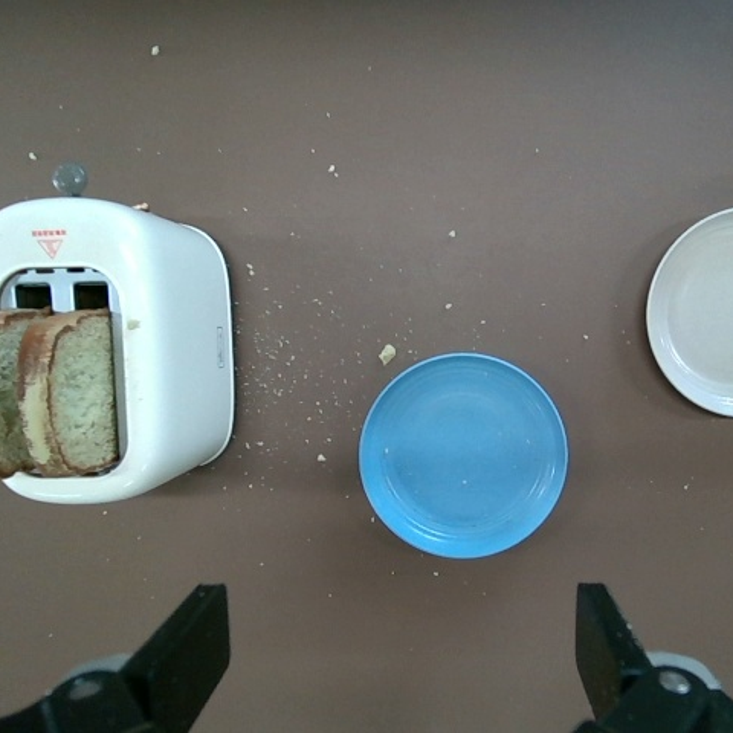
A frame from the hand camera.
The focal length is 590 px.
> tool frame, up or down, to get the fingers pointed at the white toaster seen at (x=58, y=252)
It's up in the gripper's frame.
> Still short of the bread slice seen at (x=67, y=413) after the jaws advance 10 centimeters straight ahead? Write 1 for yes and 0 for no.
1
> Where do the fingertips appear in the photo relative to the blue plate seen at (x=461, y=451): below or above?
The fingertips appear below the blue plate seen at (x=461, y=451) in the photo.
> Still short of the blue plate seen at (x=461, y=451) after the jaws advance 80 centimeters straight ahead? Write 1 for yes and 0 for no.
0
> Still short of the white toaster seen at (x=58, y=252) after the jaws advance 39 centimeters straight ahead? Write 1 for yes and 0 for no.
0
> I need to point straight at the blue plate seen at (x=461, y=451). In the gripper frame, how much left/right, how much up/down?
It's 1.2 inches right and 2.0 inches down.
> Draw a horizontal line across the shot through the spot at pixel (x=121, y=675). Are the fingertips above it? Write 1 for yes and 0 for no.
1.
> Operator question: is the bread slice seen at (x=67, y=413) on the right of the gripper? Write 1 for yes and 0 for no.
0
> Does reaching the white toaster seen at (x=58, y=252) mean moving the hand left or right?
Left, judging by the image.
